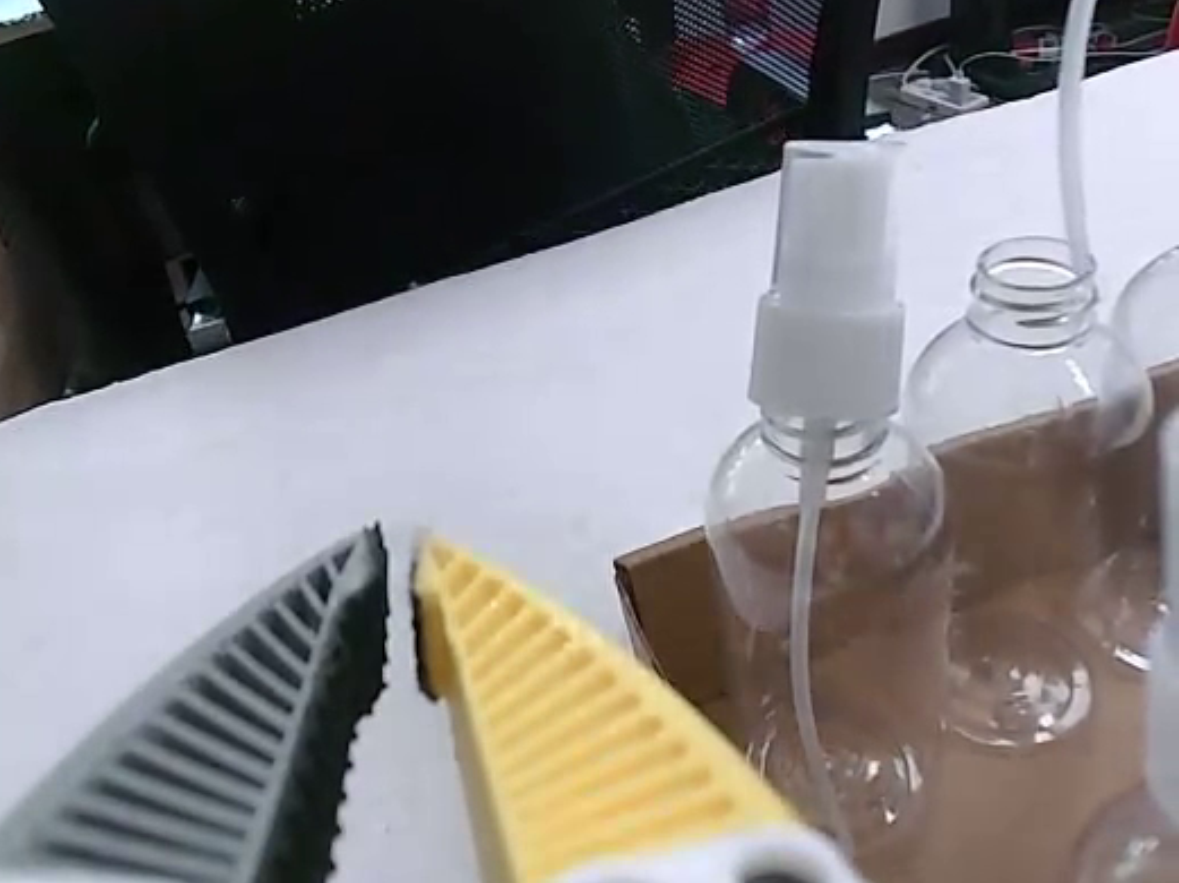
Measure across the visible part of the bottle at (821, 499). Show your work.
Real span ≈ 4.0 cm
Endpoints: (708, 511), (942, 487)
Span in pixels = √((942 - 708)² + (511 - 487)²) = 235 px
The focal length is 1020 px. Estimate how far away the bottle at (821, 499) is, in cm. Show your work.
Depth = focal length · real span / span in pixels = 1020 · 4.0 / 235 = 17.4 cm
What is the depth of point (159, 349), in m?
1.800
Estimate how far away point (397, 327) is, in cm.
44.7
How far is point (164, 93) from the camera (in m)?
0.590
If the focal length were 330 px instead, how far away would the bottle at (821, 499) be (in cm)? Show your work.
Depth = focal length · real span / span in pixels = 330 · 4.0 / 235 = 5.6 cm
